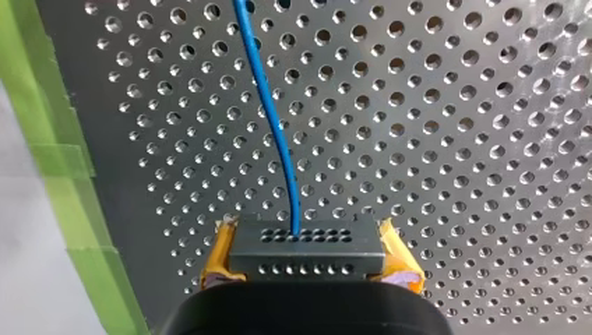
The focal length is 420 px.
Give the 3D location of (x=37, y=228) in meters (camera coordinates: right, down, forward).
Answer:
(-0.206, 0.039, 0.333)

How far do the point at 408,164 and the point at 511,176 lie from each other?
2.59 inches

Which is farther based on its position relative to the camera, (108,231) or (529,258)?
(108,231)

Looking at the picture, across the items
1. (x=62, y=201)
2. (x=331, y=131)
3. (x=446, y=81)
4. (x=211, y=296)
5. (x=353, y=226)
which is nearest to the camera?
(x=211, y=296)

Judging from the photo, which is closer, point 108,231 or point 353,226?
point 353,226

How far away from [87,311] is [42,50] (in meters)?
0.24

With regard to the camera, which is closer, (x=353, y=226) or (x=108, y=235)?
(x=353, y=226)

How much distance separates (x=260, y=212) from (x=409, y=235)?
10.8cm

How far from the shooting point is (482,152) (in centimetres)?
26.4

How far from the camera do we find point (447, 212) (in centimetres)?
28.8

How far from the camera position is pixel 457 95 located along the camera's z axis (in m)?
0.25

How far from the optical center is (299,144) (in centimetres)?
27.2

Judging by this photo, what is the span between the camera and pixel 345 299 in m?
0.08

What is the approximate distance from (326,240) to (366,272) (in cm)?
1.4

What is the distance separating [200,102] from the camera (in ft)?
0.87

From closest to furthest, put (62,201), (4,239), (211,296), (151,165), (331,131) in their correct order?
(211,296) < (331,131) < (151,165) < (62,201) < (4,239)

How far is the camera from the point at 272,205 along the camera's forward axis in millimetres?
299

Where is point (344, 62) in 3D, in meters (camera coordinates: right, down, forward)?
(0.027, -0.068, 0.243)

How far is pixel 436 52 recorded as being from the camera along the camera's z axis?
236mm

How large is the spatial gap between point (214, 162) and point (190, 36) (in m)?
0.08

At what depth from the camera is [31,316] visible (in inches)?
15.53

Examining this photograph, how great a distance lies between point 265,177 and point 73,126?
132 millimetres

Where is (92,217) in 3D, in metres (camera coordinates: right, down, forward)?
(-0.155, 0.029, 0.320)
